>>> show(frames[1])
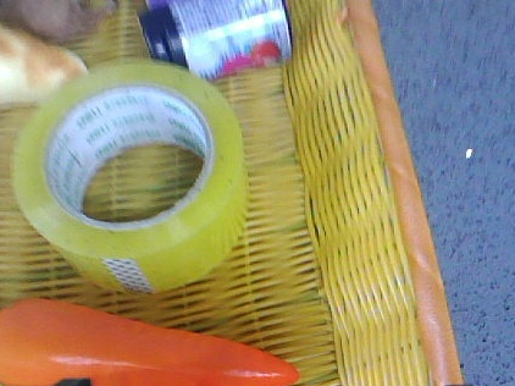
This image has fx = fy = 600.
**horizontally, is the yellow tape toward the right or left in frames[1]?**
left

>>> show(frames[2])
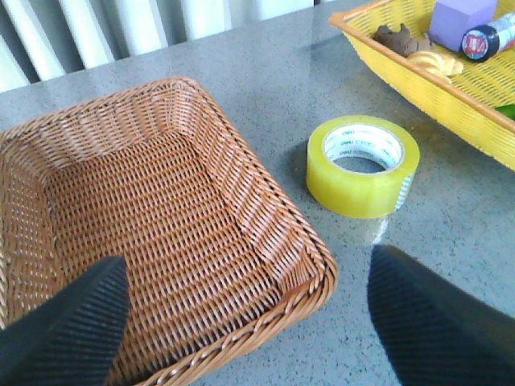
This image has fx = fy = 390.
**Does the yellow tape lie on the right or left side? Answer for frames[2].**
right

